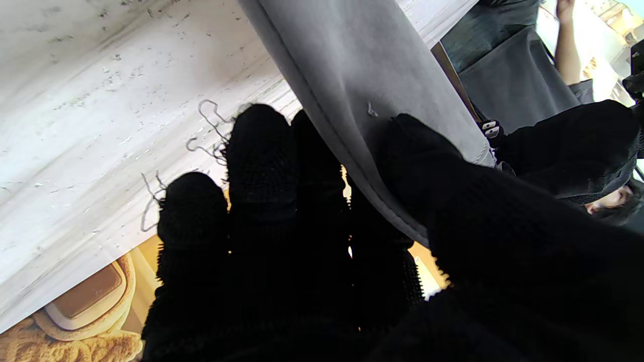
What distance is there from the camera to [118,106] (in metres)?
0.177

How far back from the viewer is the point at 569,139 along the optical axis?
234 mm

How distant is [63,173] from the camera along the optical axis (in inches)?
7.56

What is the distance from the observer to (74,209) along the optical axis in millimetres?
242

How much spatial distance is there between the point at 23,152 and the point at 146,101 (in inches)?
2.84

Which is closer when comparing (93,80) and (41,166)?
(93,80)

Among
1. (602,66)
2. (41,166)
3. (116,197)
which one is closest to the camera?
(41,166)

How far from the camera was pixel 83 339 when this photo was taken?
39.8 cm

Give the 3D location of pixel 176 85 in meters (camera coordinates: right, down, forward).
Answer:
(-0.104, -0.069, 0.198)

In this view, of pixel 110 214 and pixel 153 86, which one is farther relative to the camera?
pixel 110 214

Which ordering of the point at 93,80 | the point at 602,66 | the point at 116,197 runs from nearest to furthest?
the point at 93,80
the point at 116,197
the point at 602,66

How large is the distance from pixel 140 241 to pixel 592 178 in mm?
584

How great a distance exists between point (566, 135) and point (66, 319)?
66.4cm

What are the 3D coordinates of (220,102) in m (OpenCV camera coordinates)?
(-0.095, -0.074, 0.261)

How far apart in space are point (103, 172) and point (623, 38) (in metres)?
3.184

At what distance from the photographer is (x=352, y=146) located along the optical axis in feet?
0.308

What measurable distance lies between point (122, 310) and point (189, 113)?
1.238 feet

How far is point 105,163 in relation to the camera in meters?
0.217

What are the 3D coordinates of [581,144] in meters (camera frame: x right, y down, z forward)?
(0.219, -0.031, 0.228)

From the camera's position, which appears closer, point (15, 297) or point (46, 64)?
point (46, 64)

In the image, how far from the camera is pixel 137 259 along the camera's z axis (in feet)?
1.541

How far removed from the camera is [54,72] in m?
0.129

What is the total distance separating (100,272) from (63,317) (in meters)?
0.072
